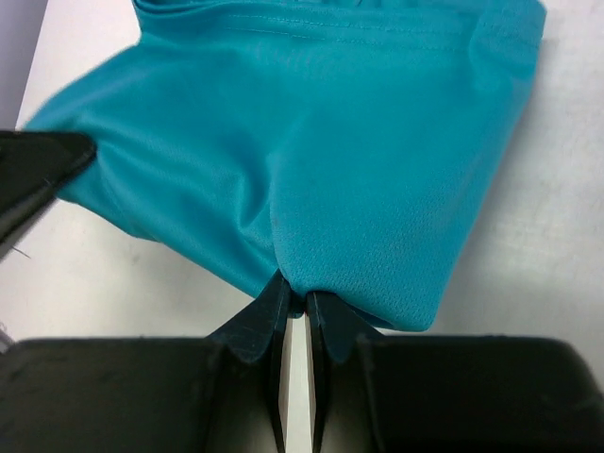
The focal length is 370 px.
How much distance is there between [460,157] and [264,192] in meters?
0.089

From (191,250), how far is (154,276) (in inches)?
5.65

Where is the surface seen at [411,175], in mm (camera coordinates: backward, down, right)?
(-163, -22, 49)

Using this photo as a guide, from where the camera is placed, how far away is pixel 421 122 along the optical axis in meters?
0.180

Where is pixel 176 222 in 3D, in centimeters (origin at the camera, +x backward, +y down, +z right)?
(-17.9, -0.1, -5.9)

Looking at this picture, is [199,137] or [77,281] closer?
[199,137]

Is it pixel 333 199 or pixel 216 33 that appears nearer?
pixel 333 199

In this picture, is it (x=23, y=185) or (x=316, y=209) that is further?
(x=23, y=185)

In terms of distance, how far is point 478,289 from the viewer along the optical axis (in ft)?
0.591

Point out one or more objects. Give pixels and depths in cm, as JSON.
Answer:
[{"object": "teal t-shirt", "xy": [331, 142], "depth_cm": 18.7}]

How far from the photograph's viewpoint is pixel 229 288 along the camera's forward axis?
0.847ft

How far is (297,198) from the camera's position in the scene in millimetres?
156

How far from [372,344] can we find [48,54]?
553 mm

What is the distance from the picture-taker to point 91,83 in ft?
0.709

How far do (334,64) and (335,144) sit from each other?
5.8 cm

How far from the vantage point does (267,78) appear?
0.741 feet

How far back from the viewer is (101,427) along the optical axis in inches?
1.12

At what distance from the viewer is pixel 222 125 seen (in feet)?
0.690
